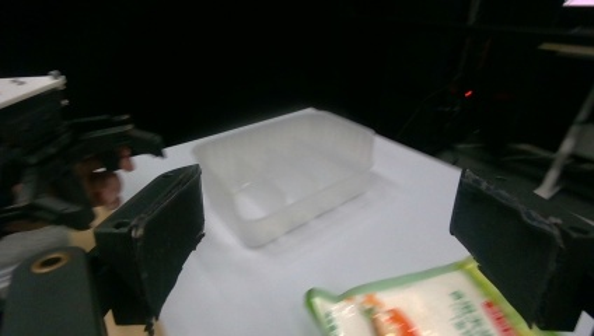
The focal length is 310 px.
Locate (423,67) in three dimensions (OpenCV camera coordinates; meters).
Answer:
(0.631, -0.495, 1.503)

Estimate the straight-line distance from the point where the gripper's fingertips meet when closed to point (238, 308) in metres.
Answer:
0.24

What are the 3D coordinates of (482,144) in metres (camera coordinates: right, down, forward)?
(1.230, -0.151, 2.001)

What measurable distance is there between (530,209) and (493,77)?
2.27 metres

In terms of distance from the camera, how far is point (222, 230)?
1.306ft

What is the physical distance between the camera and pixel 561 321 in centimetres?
6.4

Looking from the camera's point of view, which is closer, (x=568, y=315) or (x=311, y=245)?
(x=568, y=315)

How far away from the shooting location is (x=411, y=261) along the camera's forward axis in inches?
13.89

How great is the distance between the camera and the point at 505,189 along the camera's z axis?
0.245 feet

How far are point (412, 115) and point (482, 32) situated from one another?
1.983 feet

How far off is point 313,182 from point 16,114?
300mm

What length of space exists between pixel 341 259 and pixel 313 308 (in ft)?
0.29

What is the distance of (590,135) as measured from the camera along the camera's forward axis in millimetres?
1340

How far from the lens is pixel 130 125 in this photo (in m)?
0.32

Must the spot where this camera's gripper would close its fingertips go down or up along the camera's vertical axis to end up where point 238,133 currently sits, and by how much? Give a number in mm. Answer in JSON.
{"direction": "up", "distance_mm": 57}

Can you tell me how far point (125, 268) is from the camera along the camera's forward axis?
0.06 m

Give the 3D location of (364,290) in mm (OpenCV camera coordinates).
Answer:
(65, 117, 289)

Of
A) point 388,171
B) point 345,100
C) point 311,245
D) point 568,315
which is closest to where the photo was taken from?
point 568,315

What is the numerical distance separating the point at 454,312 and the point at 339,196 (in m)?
0.20

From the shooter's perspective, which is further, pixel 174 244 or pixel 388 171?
pixel 388 171

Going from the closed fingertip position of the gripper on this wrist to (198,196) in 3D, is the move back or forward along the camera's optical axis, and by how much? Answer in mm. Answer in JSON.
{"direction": "back", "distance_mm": 28}

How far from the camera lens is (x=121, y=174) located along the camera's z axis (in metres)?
0.52

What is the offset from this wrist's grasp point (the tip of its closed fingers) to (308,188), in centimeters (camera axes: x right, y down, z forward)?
(0.8, 2.1, 30.0)

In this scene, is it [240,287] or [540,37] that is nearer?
[240,287]

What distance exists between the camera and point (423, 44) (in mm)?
1457

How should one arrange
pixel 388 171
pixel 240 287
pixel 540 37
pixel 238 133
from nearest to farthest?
pixel 240 287 → pixel 238 133 → pixel 388 171 → pixel 540 37

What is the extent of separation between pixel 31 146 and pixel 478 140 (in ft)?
7.61
